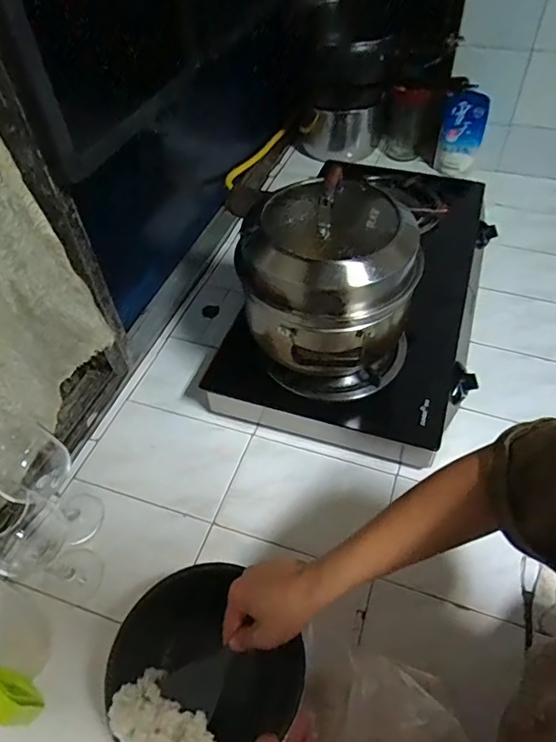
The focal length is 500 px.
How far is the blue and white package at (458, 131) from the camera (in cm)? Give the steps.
Edges: (472, 86), (452, 176)
True span ~ 21.5 cm
Apparent span = sqrt((472 - 452)**2 + (176 - 86)**2) = 92 px
Distance = focal length * true span / apparent span = 500 * 21.5 / 92 = 116.8 cm
